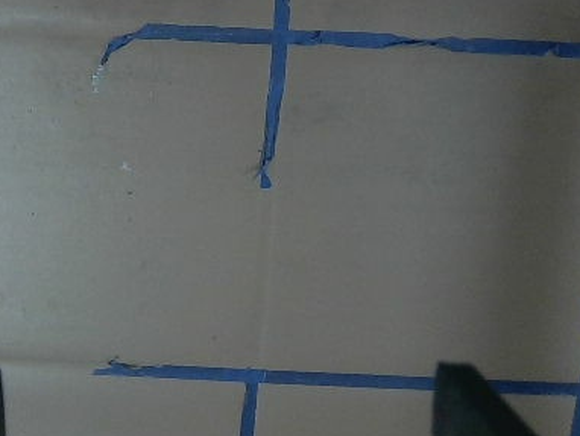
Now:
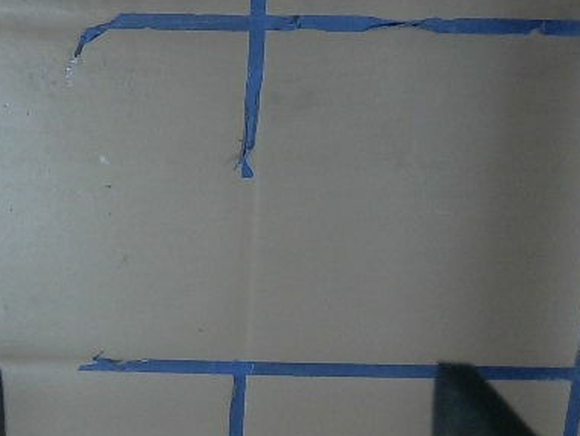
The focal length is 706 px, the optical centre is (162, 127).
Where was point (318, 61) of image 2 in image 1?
[338, 76]
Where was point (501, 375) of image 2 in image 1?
[510, 389]
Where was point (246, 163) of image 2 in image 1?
[265, 173]
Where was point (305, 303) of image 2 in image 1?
[318, 312]
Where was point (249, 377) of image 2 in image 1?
[261, 385]
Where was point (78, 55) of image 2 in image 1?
[104, 63]
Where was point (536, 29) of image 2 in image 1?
[550, 51]
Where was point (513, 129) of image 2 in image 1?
[526, 148]
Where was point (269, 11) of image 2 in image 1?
[292, 26]
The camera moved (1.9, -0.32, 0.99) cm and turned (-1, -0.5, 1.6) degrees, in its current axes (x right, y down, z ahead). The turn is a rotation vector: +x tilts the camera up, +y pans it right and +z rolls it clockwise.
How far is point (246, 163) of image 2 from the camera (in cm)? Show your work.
Match in image 1: (265, 173)
Lens distortion: small
With the camera's turn undone = (265, 173) rotated by (1, 0.5, -1.6) degrees = (272, 158)
Shift in x = 272 - 246 = 26 px
Pixels from centre = 272 - 162 = 110 px
Depth = (focal length × move right - pixels from centre × move ahead) / shift = (706 × 1.9 - 110 × 0.99) / 26 = (1341.4 - 108.9) / 26 = 1232.5 / 26 = 47.4 cm
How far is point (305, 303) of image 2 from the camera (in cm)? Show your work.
Match in image 1: (318, 312)
Lens distortion: small
With the camera's turn undone = (318, 312) rotated by (1, 0.5, -1.6) degrees = (329, 295)
Shift in x = 329 - 305 = 24 px
Pixels from centre = 329 - 162 = 167 px
Depth = (focal length × move right - pixels from centre × move ahead) / shift = (706 × 1.9 - 167 × 0.99) / 24 = (1341.4 - 165.33) / 24 = 1176.07 / 24 = 49.0 cm
